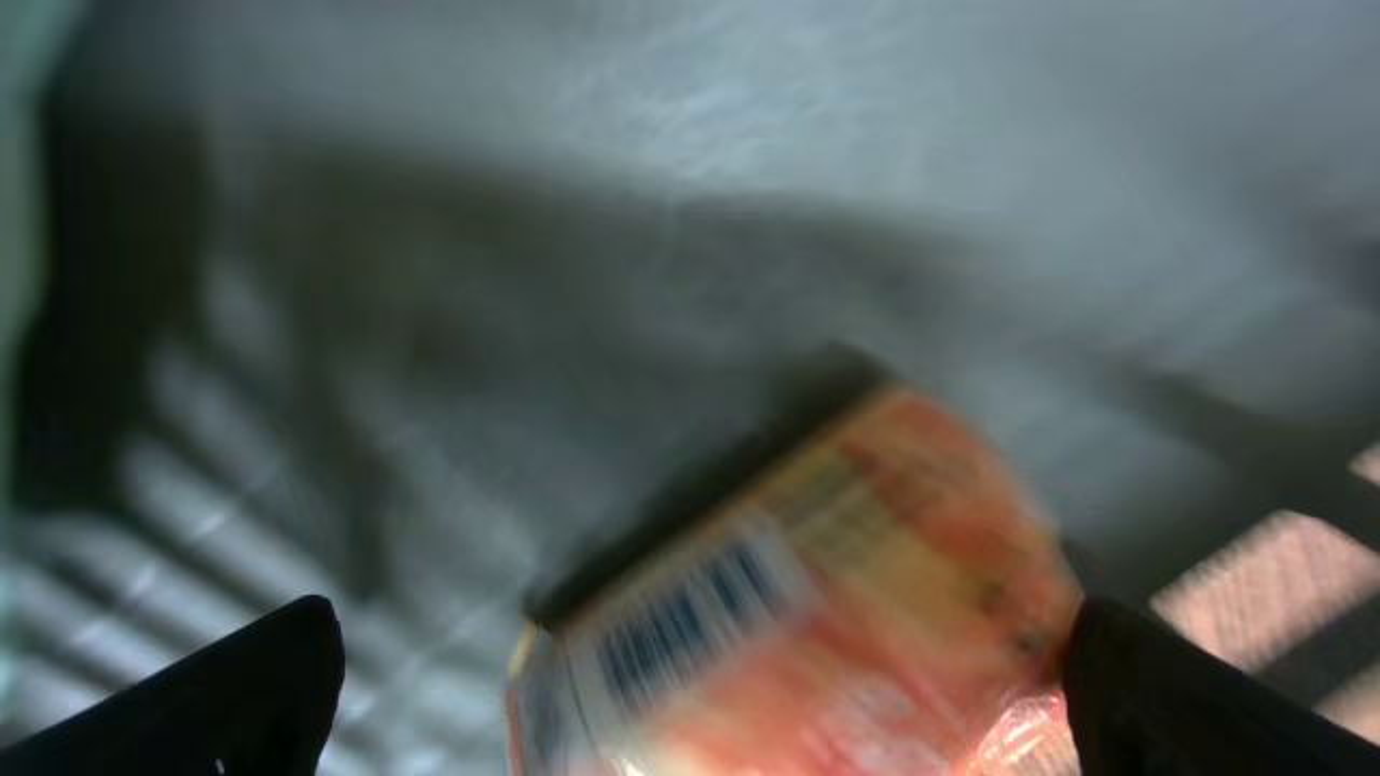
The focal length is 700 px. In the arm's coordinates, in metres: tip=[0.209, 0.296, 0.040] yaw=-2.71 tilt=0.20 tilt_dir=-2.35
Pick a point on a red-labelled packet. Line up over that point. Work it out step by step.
Red-labelled packet: at (822, 643)
Spot straight below the gripper: (686, 638)
Error right in the picture ≈ 0.015 m
Error up in the picture ≈ 0.006 m
Picture right, in the arm's axes = (cos(yaw), sin(yaw)) = (cos(-2.71), sin(-2.71)) = (-0.908, -0.418)
Picture up, in the arm's axes = (-sin(yaw), cos(yaw)) = (0.418, -0.908)
Move = error right × picture right + error up × picture up = 0.015 × (-0.908, -0.418) + 0.006 × (0.418, -0.908) = (-0.011, -0.012) m
Goal = tip + move = (0.209, 0.296) + (-0.011, -0.012) = (0.198, 0.284) m
Length of the move = √((-0.011)² + (-0.012)²) = 0.016 m
Already lined up (within 0.02 m)? 0.016 < 0.02, so yes
